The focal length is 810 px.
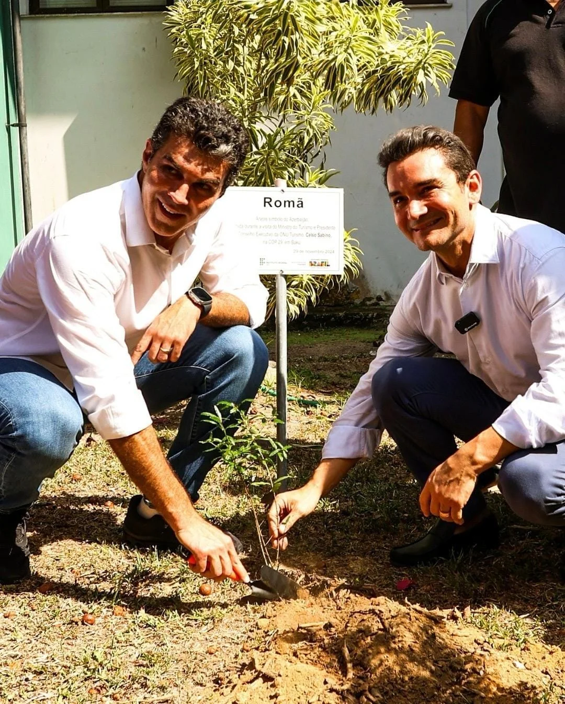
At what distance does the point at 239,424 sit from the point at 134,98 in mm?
5756

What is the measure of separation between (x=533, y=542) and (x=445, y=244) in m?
1.41

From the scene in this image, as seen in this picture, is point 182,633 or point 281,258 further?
point 281,258

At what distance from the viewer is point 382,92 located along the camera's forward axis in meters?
6.11

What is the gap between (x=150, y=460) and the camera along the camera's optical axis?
2635 mm

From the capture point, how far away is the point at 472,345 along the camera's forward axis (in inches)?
120

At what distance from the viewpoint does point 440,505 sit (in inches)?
108

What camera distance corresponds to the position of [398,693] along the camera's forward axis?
7.77 feet

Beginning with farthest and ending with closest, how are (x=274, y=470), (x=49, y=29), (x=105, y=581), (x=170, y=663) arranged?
1. (x=49, y=29)
2. (x=274, y=470)
3. (x=105, y=581)
4. (x=170, y=663)

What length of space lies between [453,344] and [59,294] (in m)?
1.49

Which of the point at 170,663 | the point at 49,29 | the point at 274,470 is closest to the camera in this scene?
the point at 170,663

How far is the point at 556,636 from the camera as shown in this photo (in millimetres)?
2738

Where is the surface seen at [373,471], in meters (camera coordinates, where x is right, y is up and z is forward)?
(0.49, -0.64, 4.34)

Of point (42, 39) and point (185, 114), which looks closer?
point (185, 114)

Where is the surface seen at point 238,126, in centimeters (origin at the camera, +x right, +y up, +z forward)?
(-16, 82, 295)

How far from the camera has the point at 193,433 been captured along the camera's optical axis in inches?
132

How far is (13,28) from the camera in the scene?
7574 millimetres

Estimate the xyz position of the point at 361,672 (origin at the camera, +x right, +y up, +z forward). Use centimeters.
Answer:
(24, -97, 245)

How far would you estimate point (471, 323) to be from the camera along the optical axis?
296cm

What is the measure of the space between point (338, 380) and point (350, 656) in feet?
12.3

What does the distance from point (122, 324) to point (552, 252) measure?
1613 millimetres

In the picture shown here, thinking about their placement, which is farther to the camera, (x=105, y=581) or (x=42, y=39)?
(x=42, y=39)

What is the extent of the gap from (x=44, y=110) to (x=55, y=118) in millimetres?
128
